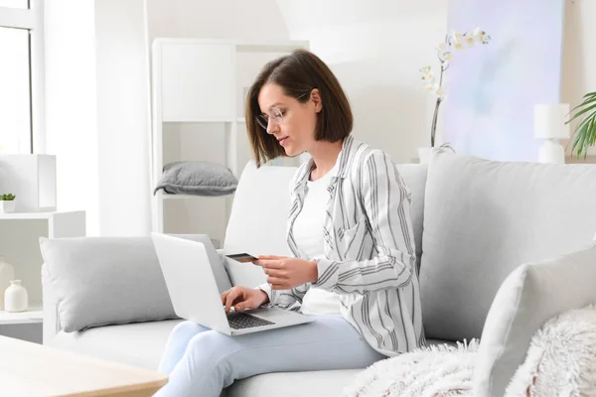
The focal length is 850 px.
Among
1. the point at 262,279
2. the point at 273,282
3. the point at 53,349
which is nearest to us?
the point at 53,349

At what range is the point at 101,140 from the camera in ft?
13.2

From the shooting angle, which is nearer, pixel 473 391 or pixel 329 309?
pixel 473 391

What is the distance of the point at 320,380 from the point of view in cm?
173

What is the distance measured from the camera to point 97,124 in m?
4.01

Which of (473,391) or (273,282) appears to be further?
(273,282)

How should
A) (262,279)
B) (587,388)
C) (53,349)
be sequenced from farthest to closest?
1. (262,279)
2. (53,349)
3. (587,388)

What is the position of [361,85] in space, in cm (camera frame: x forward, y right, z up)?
(431, 32, 57)

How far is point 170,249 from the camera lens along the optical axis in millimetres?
1854

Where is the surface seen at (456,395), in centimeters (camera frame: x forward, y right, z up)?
(142, 27, -33)

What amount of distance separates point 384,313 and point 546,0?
2.13 meters

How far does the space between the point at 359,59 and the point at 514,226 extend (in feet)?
8.31

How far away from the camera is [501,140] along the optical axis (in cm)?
369

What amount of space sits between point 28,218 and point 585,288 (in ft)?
8.28

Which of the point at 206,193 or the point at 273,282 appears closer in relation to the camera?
the point at 273,282

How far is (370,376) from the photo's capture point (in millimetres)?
1611

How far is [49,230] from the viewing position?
3225mm

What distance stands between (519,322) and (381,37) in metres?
3.15

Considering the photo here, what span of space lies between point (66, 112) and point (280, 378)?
2712 millimetres

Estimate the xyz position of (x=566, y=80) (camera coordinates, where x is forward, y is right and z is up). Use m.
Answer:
(3.50, 1.11, 0.49)

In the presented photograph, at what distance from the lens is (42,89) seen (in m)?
4.21

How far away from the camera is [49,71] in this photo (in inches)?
165

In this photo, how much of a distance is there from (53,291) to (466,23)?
7.44 feet
